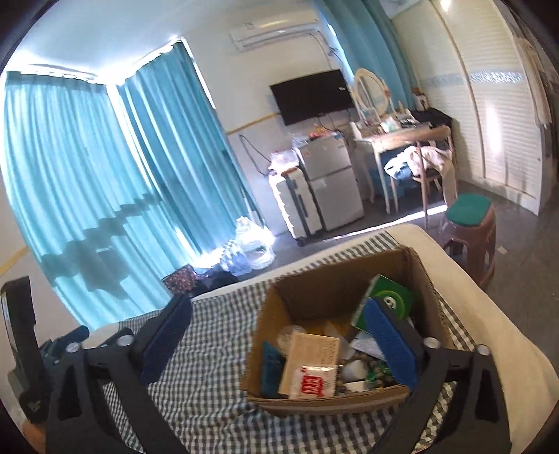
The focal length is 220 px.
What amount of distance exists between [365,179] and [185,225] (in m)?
1.998

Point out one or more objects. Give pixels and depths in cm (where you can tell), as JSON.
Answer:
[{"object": "red-and-white sachet", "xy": [316, 386], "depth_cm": 25.1}, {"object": "green cushion", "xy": [470, 217]}, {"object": "box", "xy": [314, 297], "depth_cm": 41.6}, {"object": "green carton", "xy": [391, 297], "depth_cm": 29.6}, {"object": "beige packet", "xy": [314, 353], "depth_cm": 28.8}]

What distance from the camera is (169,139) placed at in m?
1.869

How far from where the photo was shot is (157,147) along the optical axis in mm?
1872

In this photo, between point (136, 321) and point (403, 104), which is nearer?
point (136, 321)

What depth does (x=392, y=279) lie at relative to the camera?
362 millimetres

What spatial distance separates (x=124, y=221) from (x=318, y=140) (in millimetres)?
1731

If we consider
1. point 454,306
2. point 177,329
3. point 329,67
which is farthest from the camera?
point 329,67

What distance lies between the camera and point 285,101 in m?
1.700

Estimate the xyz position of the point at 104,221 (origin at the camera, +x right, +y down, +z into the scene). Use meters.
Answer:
(-1.247, -0.095, 1.165)

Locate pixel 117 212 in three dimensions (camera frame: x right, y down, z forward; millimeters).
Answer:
(-1303, -180, 1378)

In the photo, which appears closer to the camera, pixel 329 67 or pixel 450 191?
pixel 450 191

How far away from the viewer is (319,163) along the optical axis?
5.492ft

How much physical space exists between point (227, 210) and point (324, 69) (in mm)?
1770

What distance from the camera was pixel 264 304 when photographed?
353 millimetres

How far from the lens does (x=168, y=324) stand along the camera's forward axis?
8.0 cm

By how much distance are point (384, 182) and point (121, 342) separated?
1.982 m

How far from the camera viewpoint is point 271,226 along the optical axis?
7.496 feet
